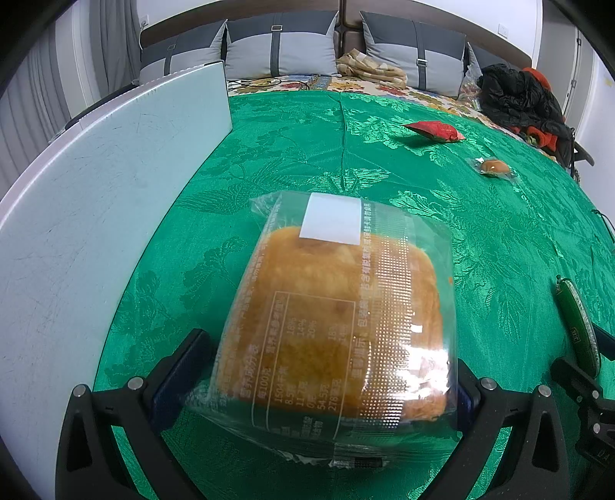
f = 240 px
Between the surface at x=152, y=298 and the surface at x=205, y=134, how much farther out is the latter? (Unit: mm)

~82 mm.

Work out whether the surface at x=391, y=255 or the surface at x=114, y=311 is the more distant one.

The surface at x=114, y=311.

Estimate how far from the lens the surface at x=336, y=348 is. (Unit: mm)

~68 mm.

